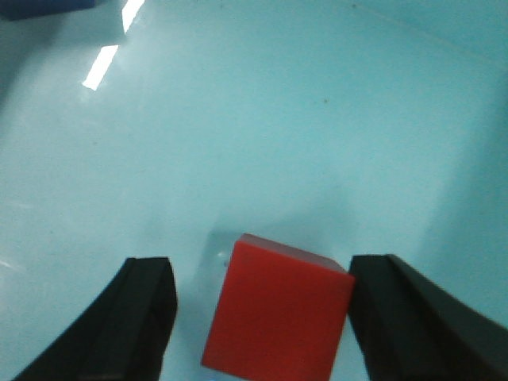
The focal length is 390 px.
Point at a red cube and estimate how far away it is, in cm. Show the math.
Position in the image: (278, 325)
Opposite edges: (220, 298), (340, 333)
Apparent span = √((340 − 220)² + (333 − 298)²) = 125 px
Physical span ≈ 3.5 cm
Distance from the camera = focal length × physical span / apparent span = 390 × 3.5 / 125 = 10.9 cm
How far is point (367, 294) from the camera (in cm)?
9.7
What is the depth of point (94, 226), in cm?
15.8
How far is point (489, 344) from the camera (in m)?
0.068
